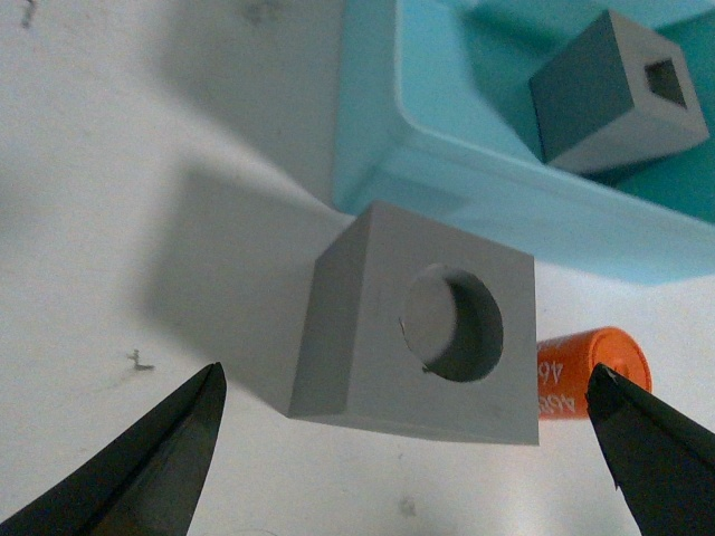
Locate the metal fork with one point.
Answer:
Not in the image
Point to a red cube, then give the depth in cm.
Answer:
Red cube not visible
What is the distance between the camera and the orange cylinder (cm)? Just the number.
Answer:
22.1
